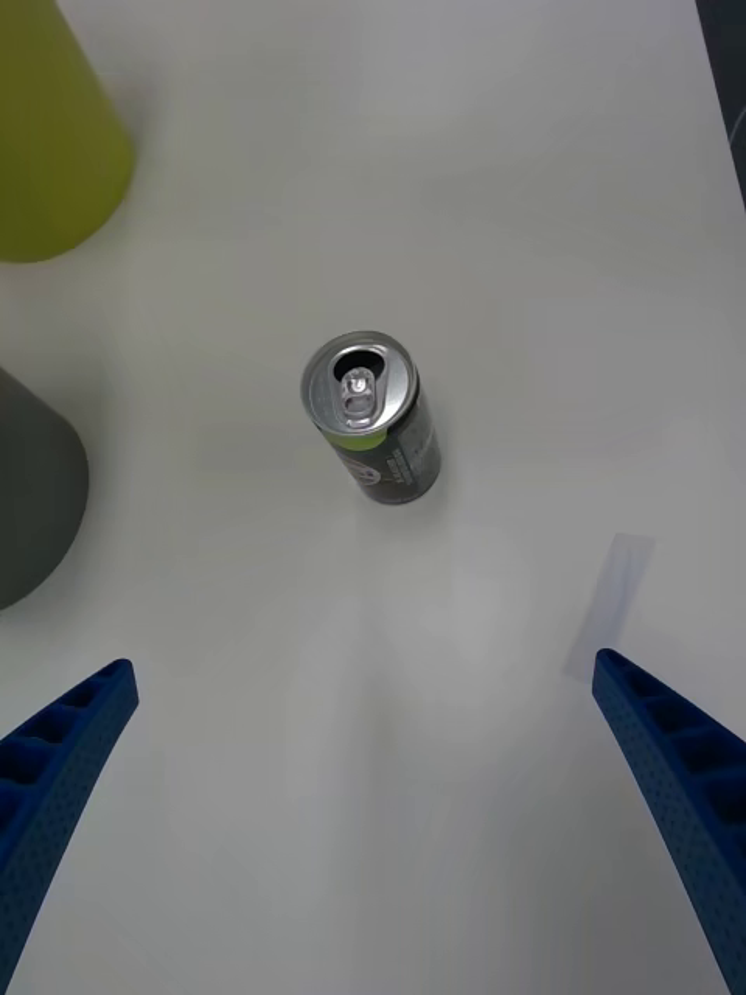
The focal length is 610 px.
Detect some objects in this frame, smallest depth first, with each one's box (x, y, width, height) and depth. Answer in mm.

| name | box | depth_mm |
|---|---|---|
| gray soda can | [302, 331, 139, 173] | 267 |
| dark gray cup | [0, 368, 89, 241] | 361 |
| yellow-green cup | [0, 0, 135, 261] | 428 |

